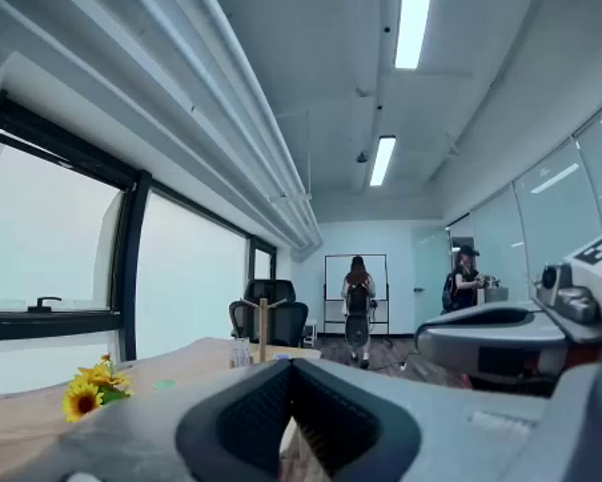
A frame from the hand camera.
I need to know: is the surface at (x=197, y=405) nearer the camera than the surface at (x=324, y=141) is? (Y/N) Y.
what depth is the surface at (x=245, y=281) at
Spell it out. Two hundred fifty-one centimetres.
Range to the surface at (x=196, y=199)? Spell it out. One hundred forty-nine centimetres.
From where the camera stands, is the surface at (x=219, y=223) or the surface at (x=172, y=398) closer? The surface at (x=172, y=398).
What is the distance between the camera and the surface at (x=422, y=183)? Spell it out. Four hundred seventeen centimetres.
